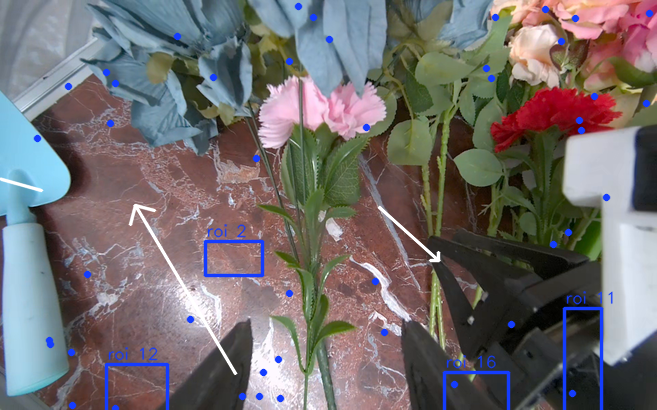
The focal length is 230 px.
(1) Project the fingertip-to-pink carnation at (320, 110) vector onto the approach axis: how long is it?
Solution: 7.4cm
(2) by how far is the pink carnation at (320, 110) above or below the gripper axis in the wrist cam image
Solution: 7.4cm up
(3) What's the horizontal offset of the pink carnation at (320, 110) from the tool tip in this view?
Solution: 0.4cm to the left
